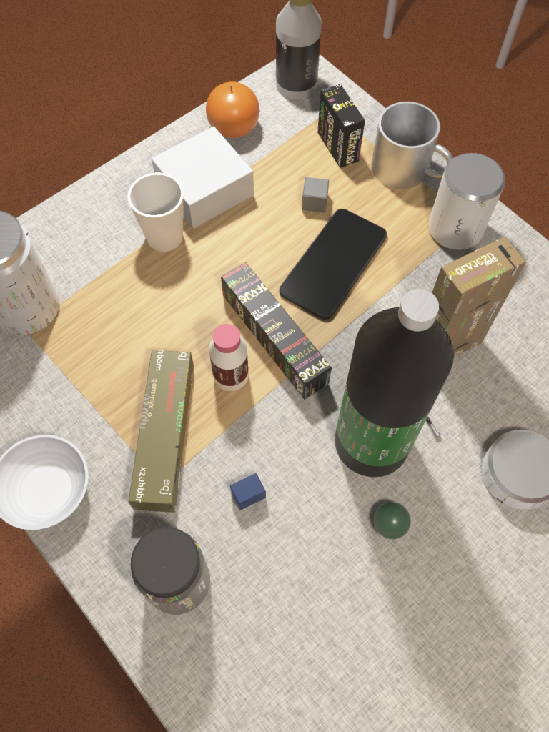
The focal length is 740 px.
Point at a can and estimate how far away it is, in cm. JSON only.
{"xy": [518, 469], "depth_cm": 81.5}
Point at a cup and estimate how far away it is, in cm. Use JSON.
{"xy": [157, 201], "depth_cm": 96.5}
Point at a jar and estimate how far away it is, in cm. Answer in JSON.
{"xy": [170, 570], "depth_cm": 69.0}
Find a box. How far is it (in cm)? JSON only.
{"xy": [475, 292], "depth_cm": 76.0}
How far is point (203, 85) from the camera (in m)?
2.347
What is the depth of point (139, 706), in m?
1.566
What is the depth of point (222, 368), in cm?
83.8
